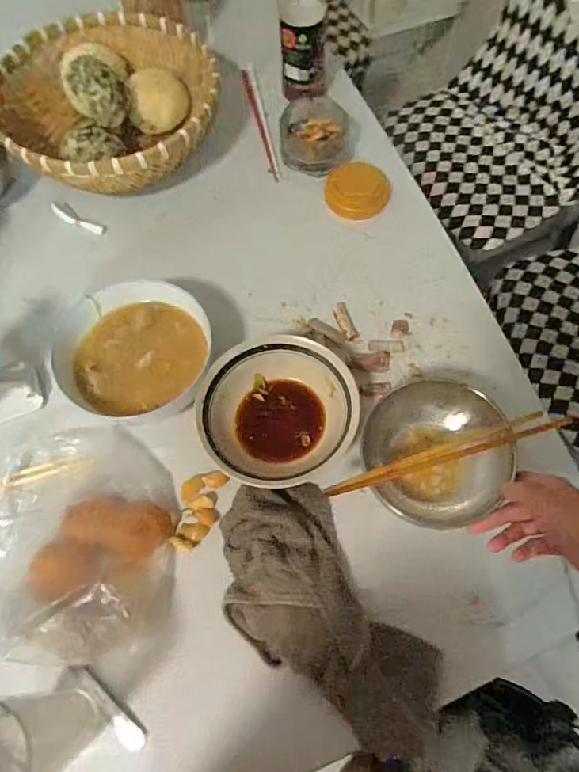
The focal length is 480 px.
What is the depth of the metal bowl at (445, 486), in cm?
50.7
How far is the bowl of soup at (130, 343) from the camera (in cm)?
56.2
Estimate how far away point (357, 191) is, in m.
0.667
